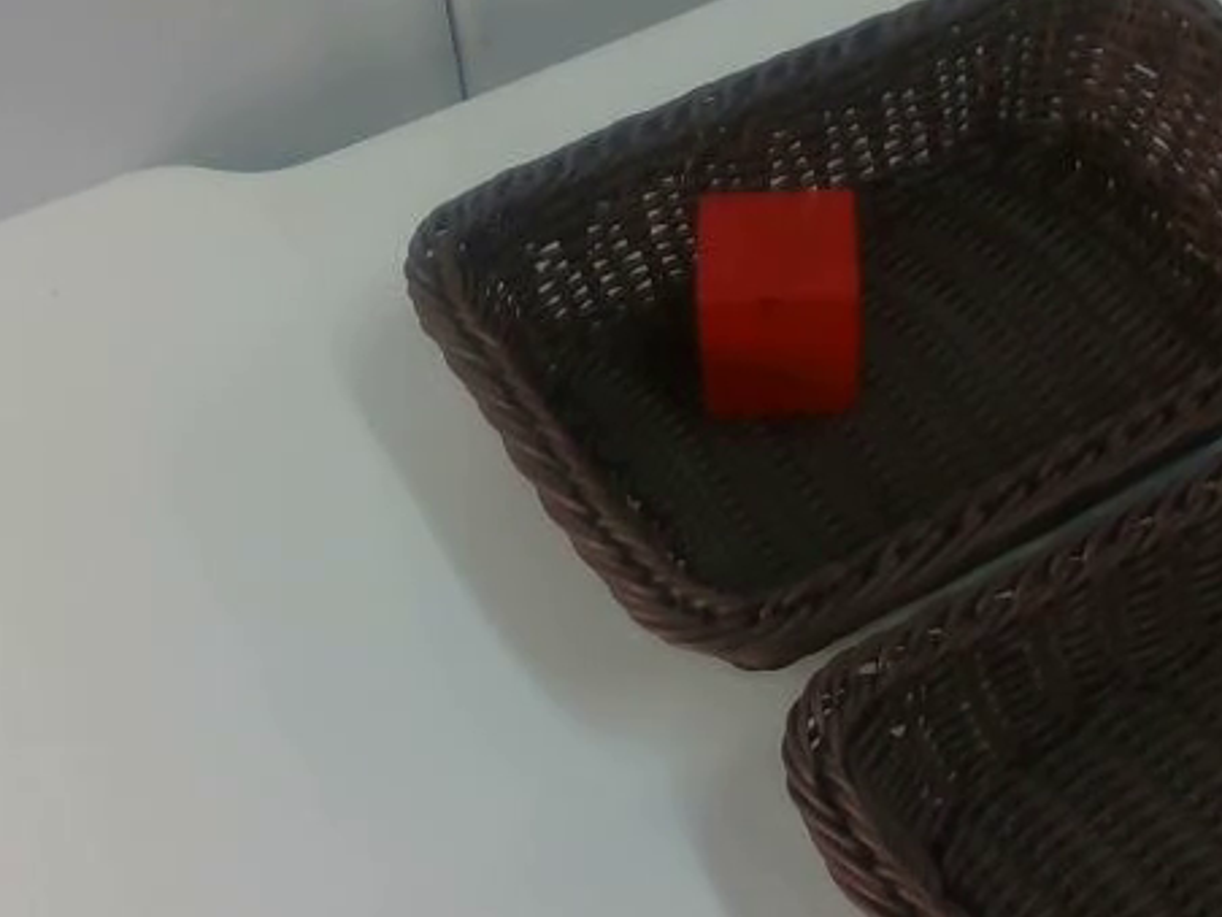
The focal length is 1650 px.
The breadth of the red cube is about 4.7 cm.
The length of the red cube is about 6.8 cm.
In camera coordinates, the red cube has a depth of 50.2 cm.
